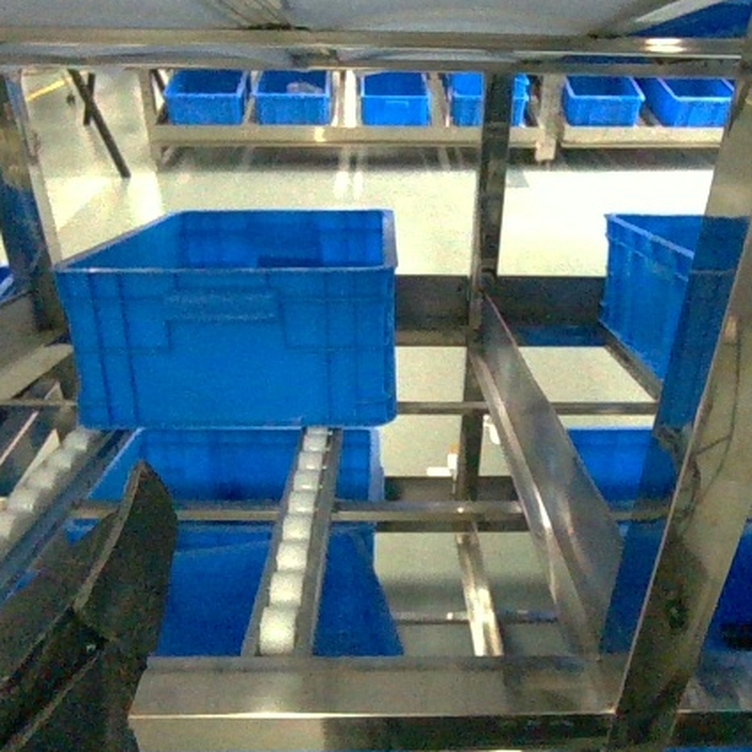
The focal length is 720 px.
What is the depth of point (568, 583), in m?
0.54
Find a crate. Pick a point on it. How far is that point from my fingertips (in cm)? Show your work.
Where the fingertips would meet: at (477, 507), depth ≈ 10.0 cm
Crate: at (214, 319), depth ≈ 66.4 cm
Ahead = object depth − fingertip depth = 66.4 − 10.0 = 56.4 cm
Right of the fingertips ≈ -19.4 cm
Down from the fingertips ≈ -4.7 cm
Straight-line distance = √(ahead² + right² + down²) = √(56.4² + (-19.4)² + (-4.7)²) = 59.8 cm
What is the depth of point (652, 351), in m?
0.91
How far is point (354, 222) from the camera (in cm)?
106.6
